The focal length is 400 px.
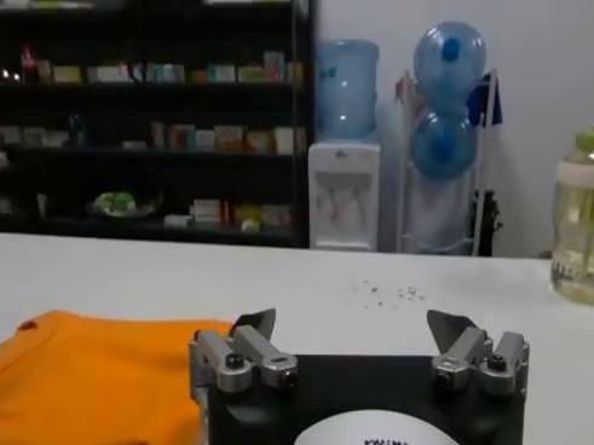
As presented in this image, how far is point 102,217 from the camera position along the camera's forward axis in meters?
2.185

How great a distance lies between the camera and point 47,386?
0.392 meters

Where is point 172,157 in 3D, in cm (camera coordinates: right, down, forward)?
(-66.3, -34.8, 219.9)

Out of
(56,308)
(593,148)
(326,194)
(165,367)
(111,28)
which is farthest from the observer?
(111,28)

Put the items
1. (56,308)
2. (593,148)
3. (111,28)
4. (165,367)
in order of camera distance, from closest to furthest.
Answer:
(165,367), (593,148), (56,308), (111,28)

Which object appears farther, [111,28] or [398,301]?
[111,28]

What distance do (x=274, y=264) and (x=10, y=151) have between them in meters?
1.957

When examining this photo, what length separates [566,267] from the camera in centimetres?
48.9

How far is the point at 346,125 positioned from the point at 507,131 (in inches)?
30.43

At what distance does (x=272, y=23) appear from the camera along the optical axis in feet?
5.912

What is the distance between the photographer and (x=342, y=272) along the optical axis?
59.5 centimetres

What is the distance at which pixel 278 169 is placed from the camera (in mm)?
2077

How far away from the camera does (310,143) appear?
1917 mm

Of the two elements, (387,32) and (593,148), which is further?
(387,32)

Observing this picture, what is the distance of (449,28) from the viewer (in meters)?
1.367

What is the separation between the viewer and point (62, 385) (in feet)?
1.293

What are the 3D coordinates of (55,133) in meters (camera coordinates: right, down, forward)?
(-1.252, -0.462, 2.174)

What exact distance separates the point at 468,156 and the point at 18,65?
91.49 inches

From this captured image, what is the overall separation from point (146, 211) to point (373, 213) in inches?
45.47

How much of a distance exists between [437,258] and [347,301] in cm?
20.0

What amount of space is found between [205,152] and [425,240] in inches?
43.11

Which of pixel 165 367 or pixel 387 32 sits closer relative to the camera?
pixel 165 367

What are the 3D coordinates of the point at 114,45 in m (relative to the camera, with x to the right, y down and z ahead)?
(-0.903, -0.882, 2.055)
